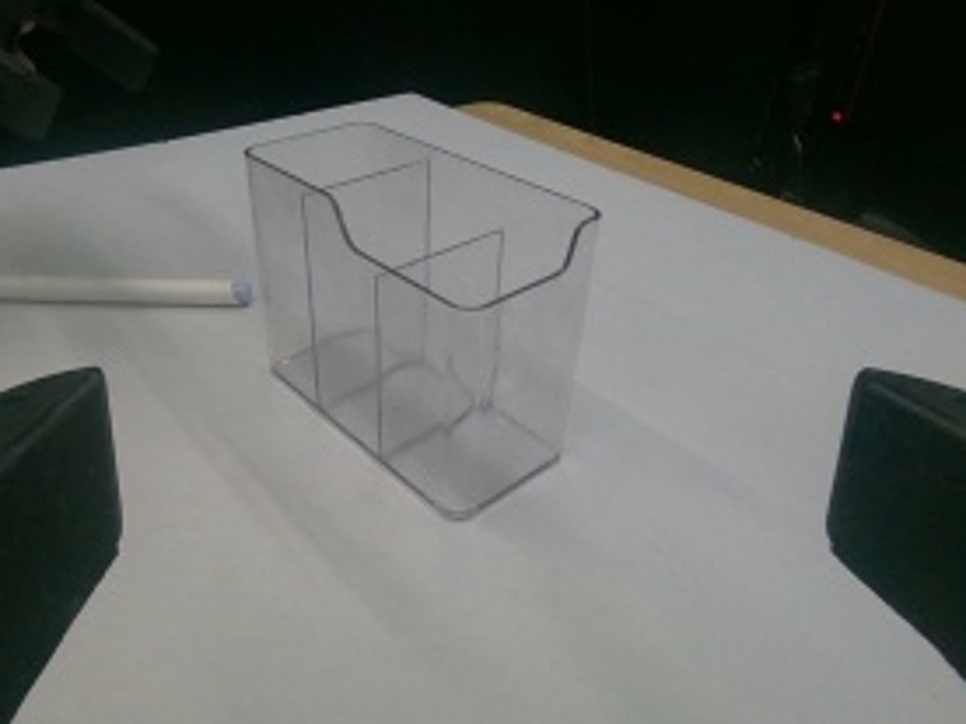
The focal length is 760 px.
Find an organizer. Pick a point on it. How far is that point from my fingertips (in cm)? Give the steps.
Where the fingertips would meet: pixel (451, 390), depth ~ 11.2 cm
Organizer: pixel (460, 344), depth ~ 22.6 cm
Forward = object depth - fingertip depth = 22.6 - 11.2 = 11.4 cm
Right of the fingertips ~ 1.2 cm
Down from the fingertips ~ -0.7 cm
Straight-line distance = sqrt(forward**2 + right**2 + down**2) = sqrt(11.4**2 + 1.2**2 + (-0.7)**2) = 11.5 cm
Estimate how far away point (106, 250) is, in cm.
44.7
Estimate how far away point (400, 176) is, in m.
0.290
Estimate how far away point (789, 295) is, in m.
0.404
